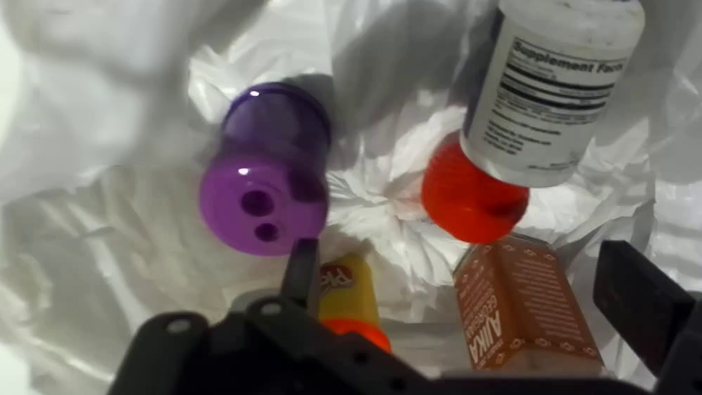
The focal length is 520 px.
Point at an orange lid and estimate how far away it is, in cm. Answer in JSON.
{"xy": [474, 205], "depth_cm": 20.6}
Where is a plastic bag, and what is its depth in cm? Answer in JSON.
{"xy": [349, 11], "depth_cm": 19.0}
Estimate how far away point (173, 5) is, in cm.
12.6
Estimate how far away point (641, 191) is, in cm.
23.5
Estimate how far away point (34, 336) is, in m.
0.146
